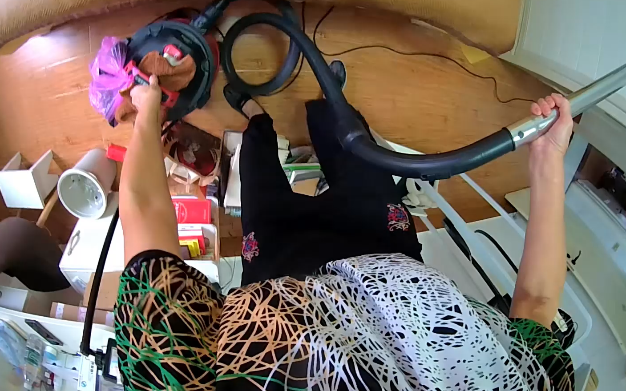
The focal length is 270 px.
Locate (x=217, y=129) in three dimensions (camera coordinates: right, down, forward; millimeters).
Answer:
(-419, -290, 1123)

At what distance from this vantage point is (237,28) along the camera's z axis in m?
0.778

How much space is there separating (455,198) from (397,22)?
50.39 inches

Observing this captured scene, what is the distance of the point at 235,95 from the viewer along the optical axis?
101.1cm

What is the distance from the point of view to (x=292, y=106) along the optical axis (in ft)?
3.875

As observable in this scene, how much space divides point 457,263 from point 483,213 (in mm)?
940

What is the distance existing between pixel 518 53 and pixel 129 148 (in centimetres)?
184.7

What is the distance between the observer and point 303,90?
1.104 meters

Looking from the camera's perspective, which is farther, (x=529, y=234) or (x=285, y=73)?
(x=285, y=73)

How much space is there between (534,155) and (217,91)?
1.131 m

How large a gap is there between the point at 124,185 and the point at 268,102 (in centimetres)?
93.0

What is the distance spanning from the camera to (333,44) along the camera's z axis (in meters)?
1.023

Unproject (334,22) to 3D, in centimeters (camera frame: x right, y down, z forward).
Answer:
(9.1, -71.9, 97.0)

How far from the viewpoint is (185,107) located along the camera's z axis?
716 millimetres

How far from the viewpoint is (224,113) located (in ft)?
3.752

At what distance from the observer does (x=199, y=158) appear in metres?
0.959

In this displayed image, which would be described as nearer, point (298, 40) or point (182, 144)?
point (298, 40)

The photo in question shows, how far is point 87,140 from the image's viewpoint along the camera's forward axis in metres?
0.931

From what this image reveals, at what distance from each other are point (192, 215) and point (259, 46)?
75.1 cm

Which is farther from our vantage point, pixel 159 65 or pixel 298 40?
pixel 298 40

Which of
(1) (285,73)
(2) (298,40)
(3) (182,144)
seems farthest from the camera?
(3) (182,144)

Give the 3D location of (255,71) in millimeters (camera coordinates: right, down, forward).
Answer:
(-227, -496, 996)

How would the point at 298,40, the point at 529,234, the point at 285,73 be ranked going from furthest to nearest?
the point at 285,73 → the point at 298,40 → the point at 529,234
